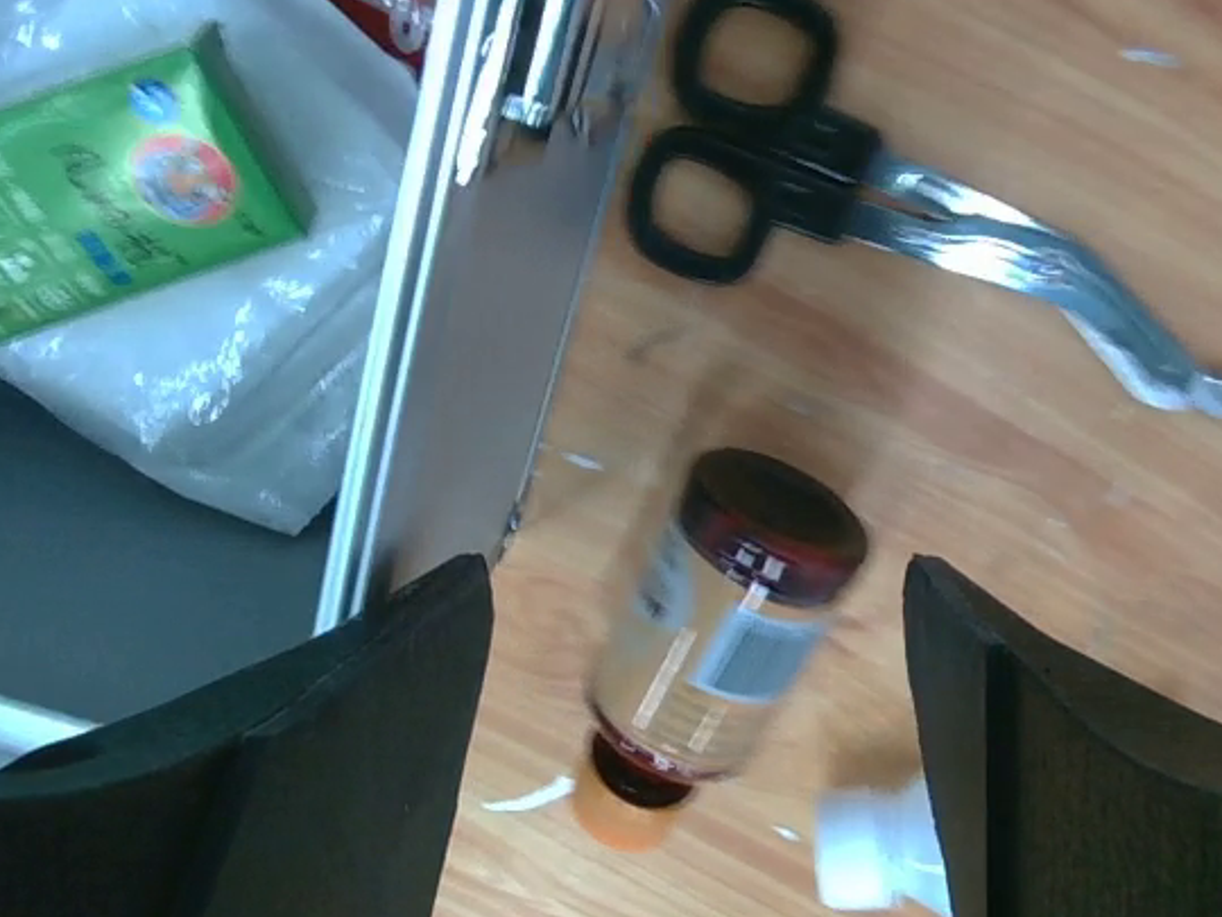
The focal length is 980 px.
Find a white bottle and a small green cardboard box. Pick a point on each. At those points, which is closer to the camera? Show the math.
White bottle: at (879, 850), depth ≈ 23.7 cm
Small green cardboard box: at (105, 189), depth ≈ 15.1 cm
Comparison: 15.1 < 23.7
Closer to the camera: small green cardboard box
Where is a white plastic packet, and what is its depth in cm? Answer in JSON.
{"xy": [200, 376], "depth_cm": 18.0}
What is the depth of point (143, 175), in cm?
15.1
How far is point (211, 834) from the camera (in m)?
0.069
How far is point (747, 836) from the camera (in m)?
0.281
